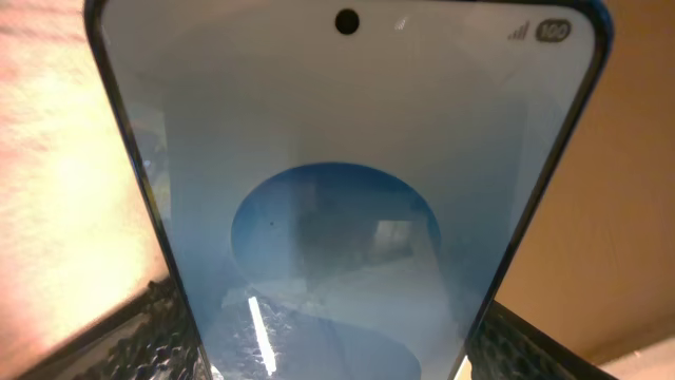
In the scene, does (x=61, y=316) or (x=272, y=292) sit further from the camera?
(x=61, y=316)

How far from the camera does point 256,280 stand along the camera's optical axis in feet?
0.281

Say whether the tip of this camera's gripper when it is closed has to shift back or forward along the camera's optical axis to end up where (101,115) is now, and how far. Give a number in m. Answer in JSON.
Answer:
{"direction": "forward", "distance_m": 0.056}

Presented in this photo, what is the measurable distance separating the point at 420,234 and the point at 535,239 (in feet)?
2.811

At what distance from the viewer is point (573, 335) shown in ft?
2.739

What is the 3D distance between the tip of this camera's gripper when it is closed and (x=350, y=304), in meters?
0.009

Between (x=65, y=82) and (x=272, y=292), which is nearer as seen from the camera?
(x=272, y=292)

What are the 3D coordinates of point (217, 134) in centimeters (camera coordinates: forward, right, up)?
(6.6, -2.3, 1.1)

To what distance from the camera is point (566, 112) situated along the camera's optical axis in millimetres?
62

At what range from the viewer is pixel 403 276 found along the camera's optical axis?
83 millimetres

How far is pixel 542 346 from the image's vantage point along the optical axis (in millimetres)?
65

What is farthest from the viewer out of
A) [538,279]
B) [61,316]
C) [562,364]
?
[538,279]

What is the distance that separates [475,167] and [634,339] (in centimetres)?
102.0

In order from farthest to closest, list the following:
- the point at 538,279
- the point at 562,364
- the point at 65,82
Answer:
the point at 538,279
the point at 65,82
the point at 562,364

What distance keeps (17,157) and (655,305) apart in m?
1.046

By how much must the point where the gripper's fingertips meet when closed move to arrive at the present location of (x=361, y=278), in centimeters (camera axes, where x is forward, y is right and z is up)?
(-1.1, 0.7, 1.2)

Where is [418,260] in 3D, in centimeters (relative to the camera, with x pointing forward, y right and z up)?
(8.1, 1.9, -1.6)

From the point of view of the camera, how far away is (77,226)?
0.645 ft

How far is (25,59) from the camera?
11.1 cm

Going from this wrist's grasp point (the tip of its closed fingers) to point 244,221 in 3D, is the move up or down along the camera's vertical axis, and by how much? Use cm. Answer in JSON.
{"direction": "up", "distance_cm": 2.7}

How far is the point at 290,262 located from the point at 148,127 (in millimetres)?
42

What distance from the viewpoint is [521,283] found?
0.850 metres

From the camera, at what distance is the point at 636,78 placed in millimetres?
630

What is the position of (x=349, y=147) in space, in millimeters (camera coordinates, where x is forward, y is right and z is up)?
(67, 2, 8)

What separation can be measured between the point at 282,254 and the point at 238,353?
0.132 feet
